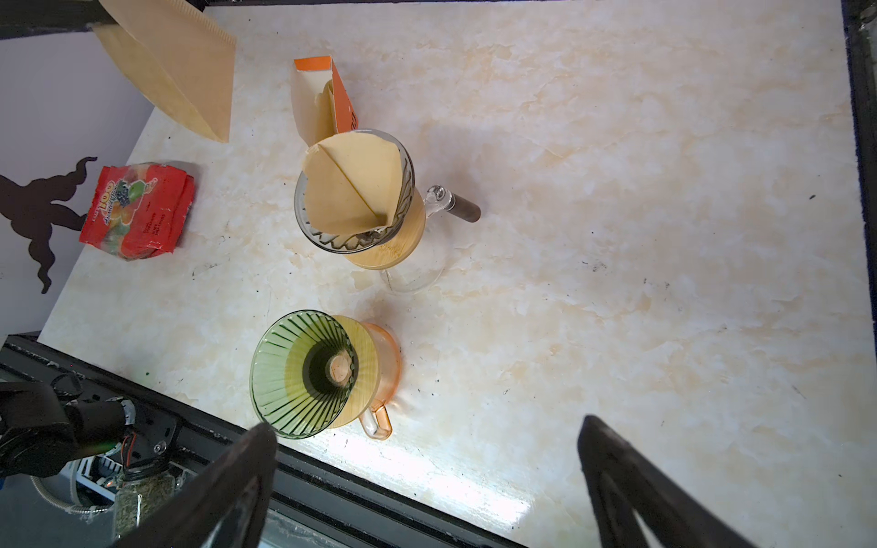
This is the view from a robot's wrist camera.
If an object at the centre and the brown paper coffee filter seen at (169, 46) were listed from left to right, would the brown paper coffee filter be listed after or before the centre object?

before

Looking at a see-through print of this image from the printed side, is the brown paper coffee filter to the left or right of the green ribbed dripper?

left

After spinning the image a half circle, would the green ribbed dripper lie right or left of centre?

right

Cropping in from just one edge, from which edge, bottom or top, would the brown paper coffee filter survive longer than the green ribbed dripper?

bottom

